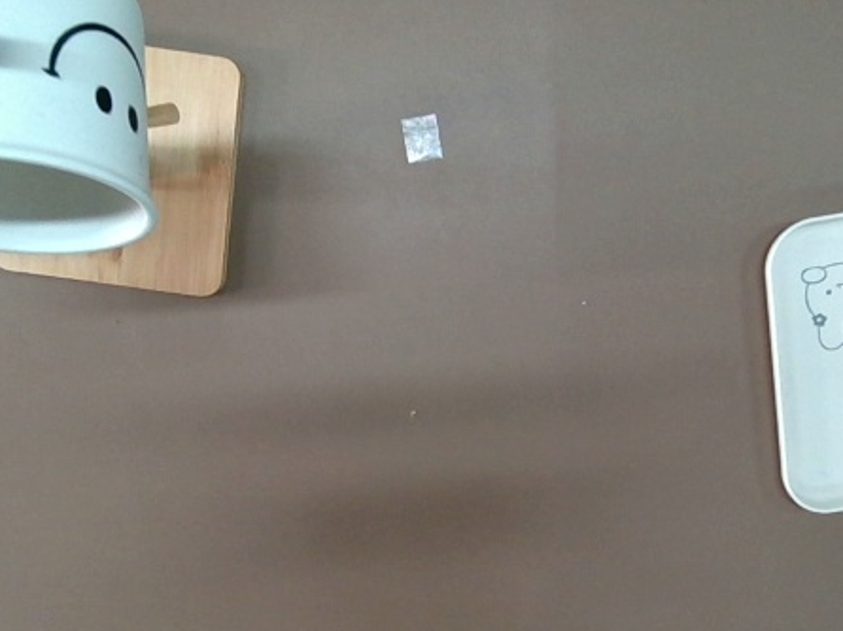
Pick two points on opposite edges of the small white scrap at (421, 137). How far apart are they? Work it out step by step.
Real size ~ 3.2 cm
Edges: (418, 115), (426, 162)
Apparent size = sqrt((426 - 418)**2 + (162 - 115)**2) = 48 px
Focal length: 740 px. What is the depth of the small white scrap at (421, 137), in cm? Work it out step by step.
Distance from the camera = focal length * real size / apparent size = 740 * 3.2 / 48 = 49.3 cm
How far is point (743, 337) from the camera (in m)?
0.53
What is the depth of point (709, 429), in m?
0.54
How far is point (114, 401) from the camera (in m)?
0.53
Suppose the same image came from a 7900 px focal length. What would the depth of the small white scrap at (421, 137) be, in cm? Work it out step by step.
Distance from the camera = focal length * real size / apparent size = 7900 * 3.2 / 48 = 526.7 cm
